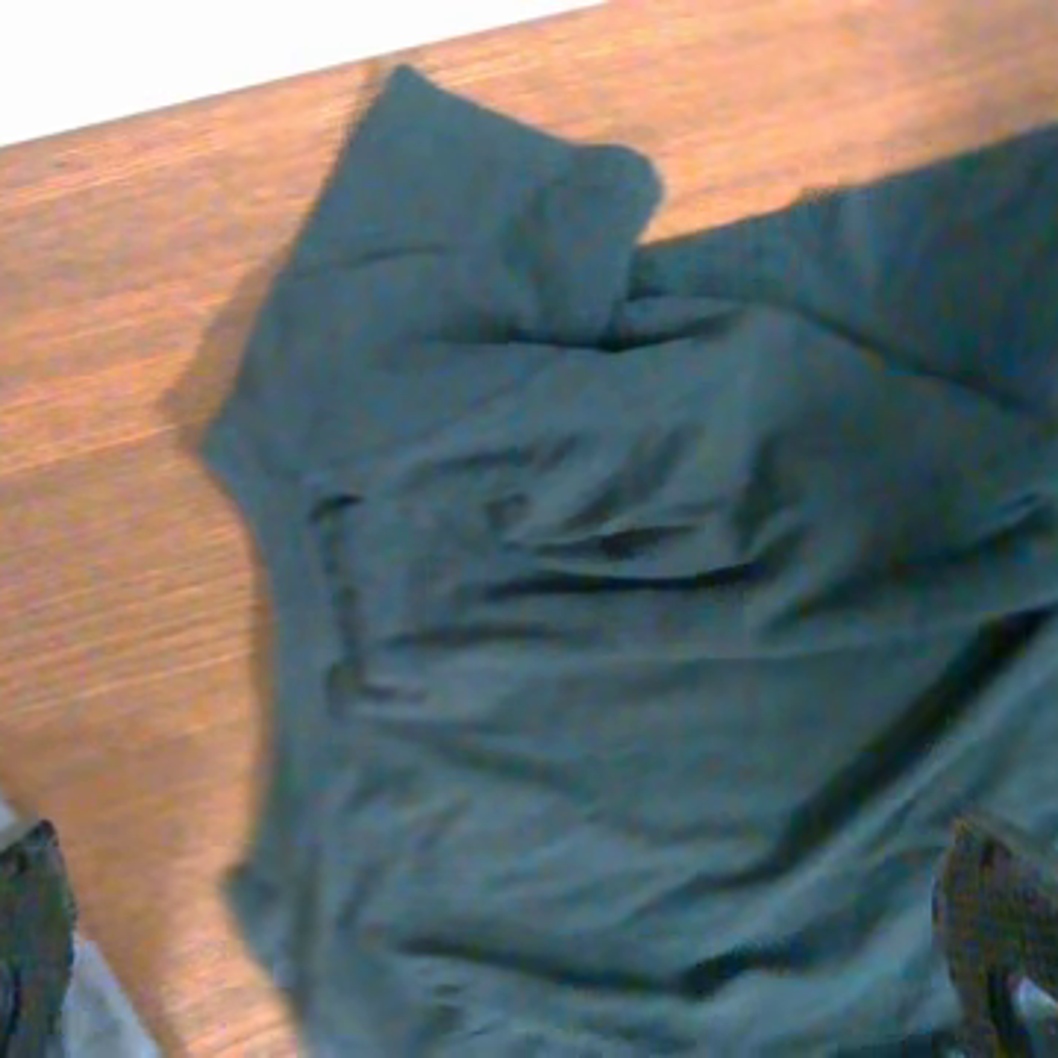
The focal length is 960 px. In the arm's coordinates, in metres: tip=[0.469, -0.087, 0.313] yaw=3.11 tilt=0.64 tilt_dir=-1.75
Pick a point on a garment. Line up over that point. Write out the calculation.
Garment: at (812, 533)
Spot straight below the gripper: (420, 741)
Gap right in the picture ≈ 0.178 m
Gap up in the picture ≈ 0.096 m
Picture right, in the arm's axes = (cos(yaw), sin(yaw)) = (cos(3.11), sin(3.11)) = (-1.000, 0.032)
Picture up, in the arm's axes = (-sin(yaw), cos(yaw)) = (-0.032, -1.000)
Move = gap right × picture right + gap up × picture up = 0.178 × (-1.000, 0.032) + 0.096 × (-0.032, -1.000) = (-0.181, -0.090) m
Target = tip + move = (0.469, -0.087) + (-0.181, -0.090) = (0.288, -0.177) m
Length of the move = √((-0.181)² + (-0.090)²) = 0.202 m
Already lined up (within 0.02 m)? 0.202 ≥ 0.02, so no
